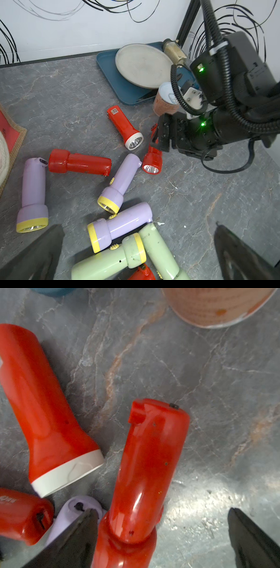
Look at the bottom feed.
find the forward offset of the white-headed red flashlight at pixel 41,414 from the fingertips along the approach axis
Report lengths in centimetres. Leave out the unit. 3.8
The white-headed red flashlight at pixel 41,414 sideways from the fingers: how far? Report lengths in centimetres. left: 8.6
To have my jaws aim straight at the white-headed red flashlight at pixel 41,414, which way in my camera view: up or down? up
